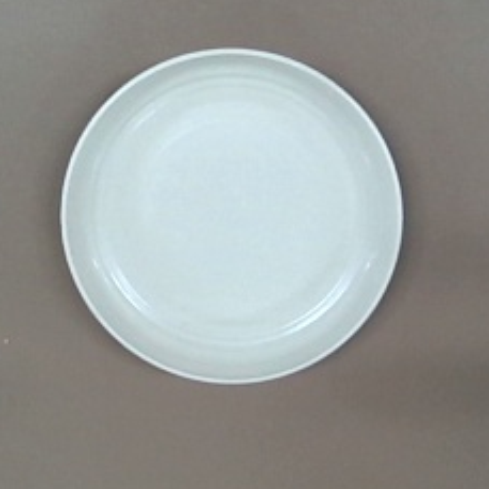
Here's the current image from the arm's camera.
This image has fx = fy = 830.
For the beige plate near (231, 218), the width is 20.0 centimeters.
The distance between the lens and the beige plate near (231, 218) is 49.9 centimeters.
